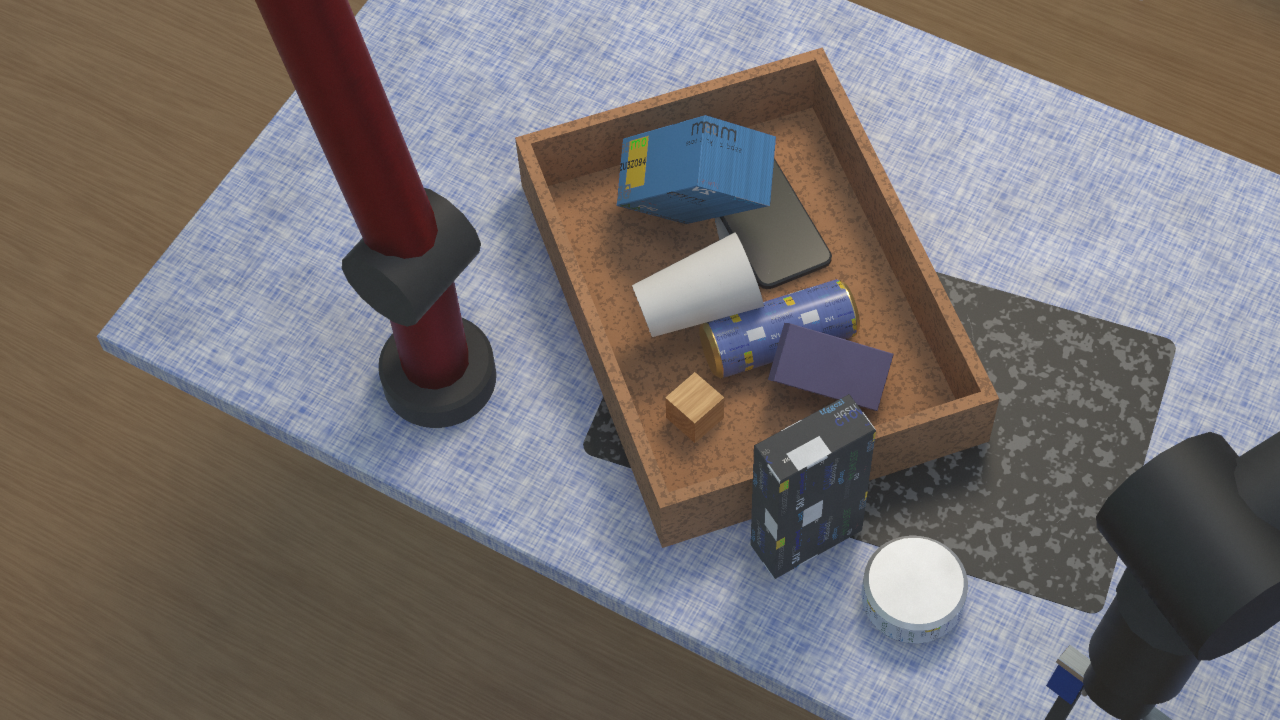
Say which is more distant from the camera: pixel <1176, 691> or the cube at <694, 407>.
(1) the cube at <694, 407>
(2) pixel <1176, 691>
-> 1
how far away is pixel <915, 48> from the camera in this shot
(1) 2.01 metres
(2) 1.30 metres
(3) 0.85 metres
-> 1
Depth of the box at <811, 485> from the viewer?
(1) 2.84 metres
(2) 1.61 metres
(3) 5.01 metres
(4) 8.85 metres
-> 2
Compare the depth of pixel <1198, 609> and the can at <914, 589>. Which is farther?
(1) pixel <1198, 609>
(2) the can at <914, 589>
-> 2
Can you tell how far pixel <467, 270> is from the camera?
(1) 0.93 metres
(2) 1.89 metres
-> 2
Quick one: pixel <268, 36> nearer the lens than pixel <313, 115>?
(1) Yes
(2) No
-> 2
